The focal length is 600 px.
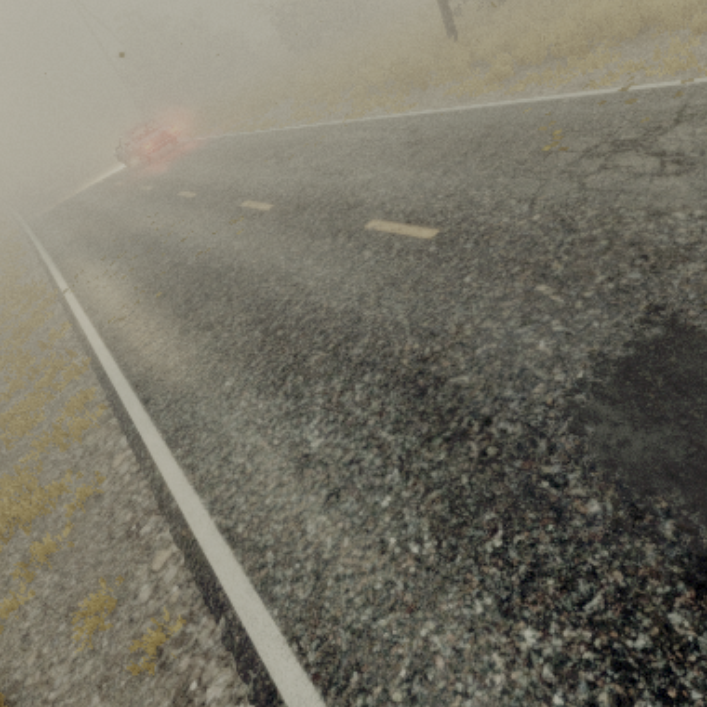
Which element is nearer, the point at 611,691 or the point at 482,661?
the point at 611,691

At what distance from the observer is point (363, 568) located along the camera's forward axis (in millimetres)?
3951

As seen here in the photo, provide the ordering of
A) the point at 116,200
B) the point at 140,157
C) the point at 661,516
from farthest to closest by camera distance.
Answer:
the point at 140,157 → the point at 116,200 → the point at 661,516

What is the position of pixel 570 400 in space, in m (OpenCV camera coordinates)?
(1.44, 0.30, 3.90)

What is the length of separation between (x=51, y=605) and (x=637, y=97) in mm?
8261

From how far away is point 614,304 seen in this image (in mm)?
4306

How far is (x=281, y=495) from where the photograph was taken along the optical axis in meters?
4.88

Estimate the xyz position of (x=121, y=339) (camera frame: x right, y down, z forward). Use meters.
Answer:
(-3.50, -0.30, 9.58)

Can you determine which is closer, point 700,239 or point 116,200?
point 700,239

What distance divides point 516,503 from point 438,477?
2.05 ft

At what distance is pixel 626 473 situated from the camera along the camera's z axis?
3342mm

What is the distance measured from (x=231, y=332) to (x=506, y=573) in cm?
503

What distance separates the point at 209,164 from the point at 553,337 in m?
15.5

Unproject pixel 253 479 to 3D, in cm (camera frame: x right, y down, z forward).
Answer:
(-79, 98, 522)

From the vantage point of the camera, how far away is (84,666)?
4.97m

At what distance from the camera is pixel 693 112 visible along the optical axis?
590 cm

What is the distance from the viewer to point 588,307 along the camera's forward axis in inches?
174

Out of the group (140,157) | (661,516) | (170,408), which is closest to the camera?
(661,516)

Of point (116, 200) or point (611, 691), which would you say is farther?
point (116, 200)

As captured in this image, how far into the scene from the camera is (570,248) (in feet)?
16.8

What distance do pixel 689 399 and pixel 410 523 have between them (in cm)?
187

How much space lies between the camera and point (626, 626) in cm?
286

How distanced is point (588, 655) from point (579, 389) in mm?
1601
